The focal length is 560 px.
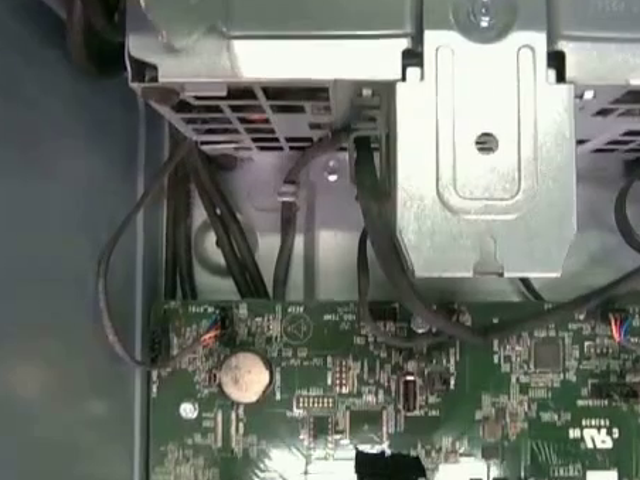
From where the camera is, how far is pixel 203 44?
0.156m

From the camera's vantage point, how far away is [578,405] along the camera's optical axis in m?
0.221

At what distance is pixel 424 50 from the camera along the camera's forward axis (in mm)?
152

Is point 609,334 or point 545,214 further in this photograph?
point 609,334

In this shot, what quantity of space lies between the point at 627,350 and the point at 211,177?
188mm

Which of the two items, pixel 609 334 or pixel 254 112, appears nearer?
pixel 254 112

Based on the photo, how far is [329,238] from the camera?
24.6 centimetres

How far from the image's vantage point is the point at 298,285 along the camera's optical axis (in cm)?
24.5

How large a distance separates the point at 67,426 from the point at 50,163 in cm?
7.8

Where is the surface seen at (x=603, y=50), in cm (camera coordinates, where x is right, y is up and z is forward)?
(7.8, 5.2, 15.1)

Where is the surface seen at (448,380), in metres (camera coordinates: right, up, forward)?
(0.052, -0.057, 0.224)

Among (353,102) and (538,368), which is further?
(538,368)

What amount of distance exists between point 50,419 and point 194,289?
0.311 feet

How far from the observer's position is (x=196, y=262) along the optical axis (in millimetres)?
251

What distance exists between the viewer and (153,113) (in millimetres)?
238

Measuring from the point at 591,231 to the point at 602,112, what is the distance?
77 millimetres

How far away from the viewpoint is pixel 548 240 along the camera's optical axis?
5.74 inches

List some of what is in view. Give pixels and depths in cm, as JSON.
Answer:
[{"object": "coin battery", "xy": [244, 373], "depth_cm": 22.4}, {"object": "metal drive cage", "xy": [484, 128], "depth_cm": 14.9}]
